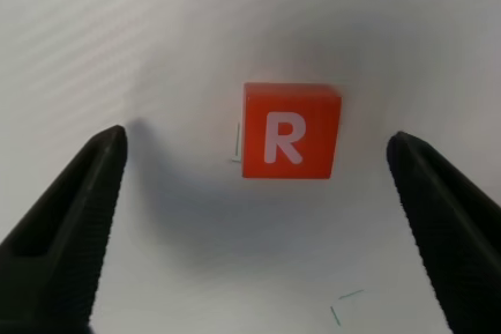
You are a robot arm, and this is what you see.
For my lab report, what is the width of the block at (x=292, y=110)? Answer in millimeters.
About 29 millimetres.
